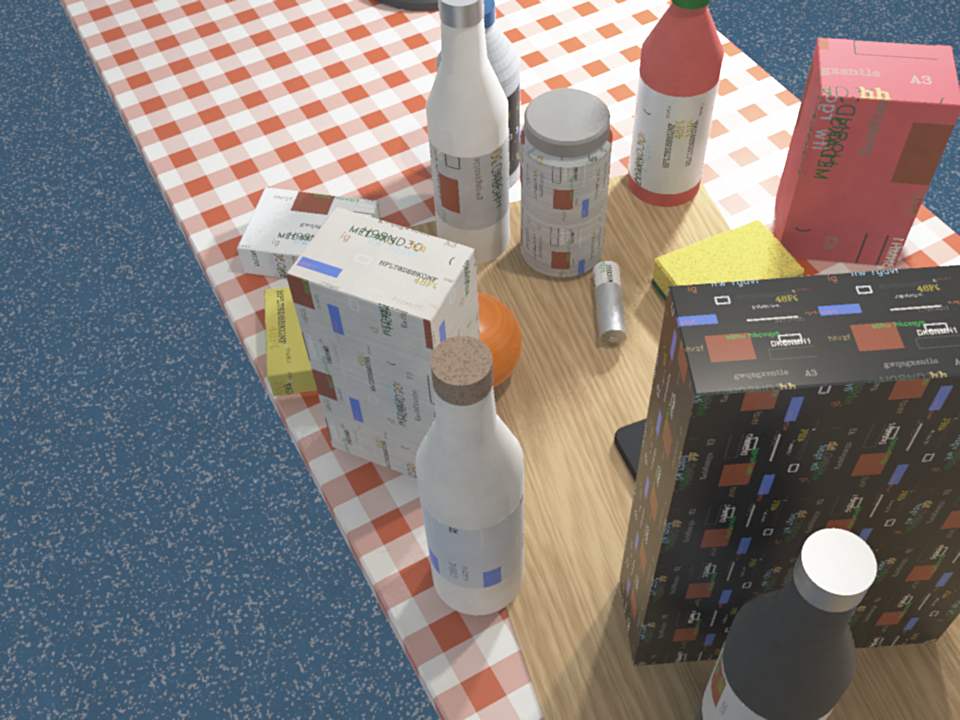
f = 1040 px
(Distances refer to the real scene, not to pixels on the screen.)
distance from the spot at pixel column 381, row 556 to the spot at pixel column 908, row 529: 33.4 centimetres
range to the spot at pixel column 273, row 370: 75.7 centimetres
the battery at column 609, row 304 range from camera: 79.0 centimetres
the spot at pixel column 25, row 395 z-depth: 192.8 centimetres
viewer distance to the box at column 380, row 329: 59.9 centimetres
